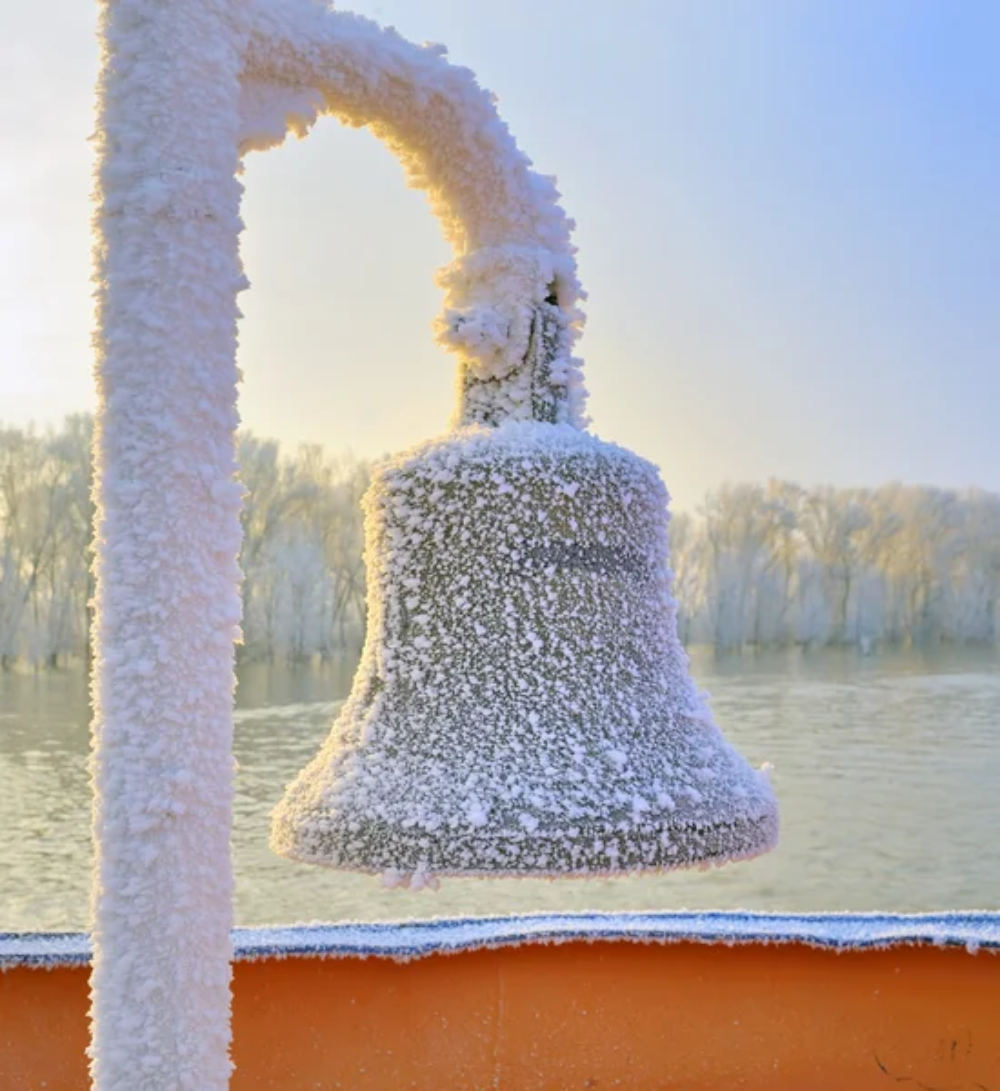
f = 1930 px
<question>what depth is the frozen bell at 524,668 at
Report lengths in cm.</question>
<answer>104.2</answer>
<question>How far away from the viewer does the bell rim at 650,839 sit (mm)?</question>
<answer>972</answer>
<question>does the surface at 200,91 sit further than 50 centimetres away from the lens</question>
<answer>Yes</answer>
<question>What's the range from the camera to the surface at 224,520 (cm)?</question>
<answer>93.4</answer>
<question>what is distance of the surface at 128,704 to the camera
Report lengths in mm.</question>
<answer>917</answer>
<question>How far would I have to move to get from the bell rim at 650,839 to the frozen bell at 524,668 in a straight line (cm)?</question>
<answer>12.4</answer>
